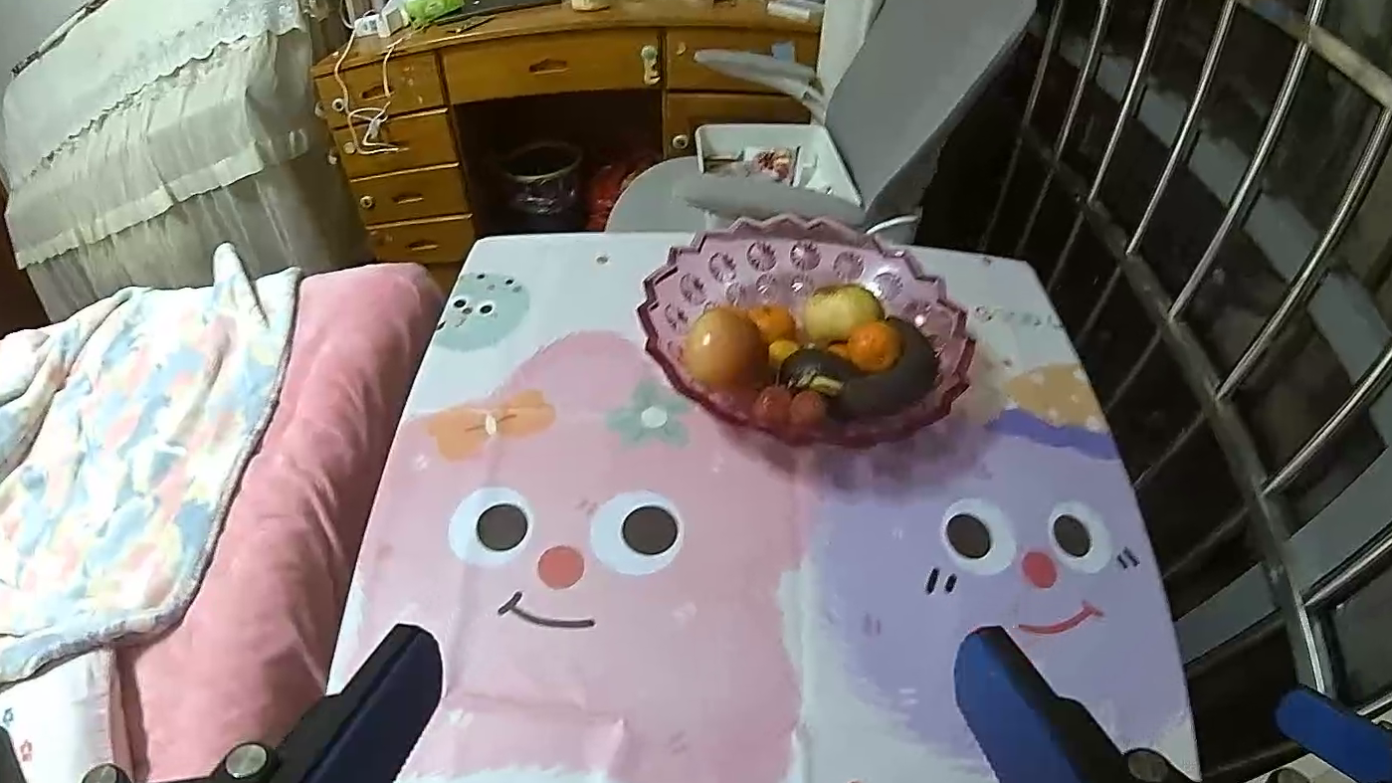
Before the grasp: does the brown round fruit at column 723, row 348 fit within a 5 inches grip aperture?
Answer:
Yep
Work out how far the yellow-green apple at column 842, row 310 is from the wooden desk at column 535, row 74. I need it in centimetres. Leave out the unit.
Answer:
104.9
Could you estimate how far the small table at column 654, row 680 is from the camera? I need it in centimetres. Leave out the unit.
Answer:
38.1
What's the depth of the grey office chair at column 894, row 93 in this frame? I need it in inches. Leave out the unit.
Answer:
29.5
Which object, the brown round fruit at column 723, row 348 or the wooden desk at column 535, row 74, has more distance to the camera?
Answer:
wooden desk
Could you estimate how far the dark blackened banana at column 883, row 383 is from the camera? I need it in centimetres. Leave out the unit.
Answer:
43.1
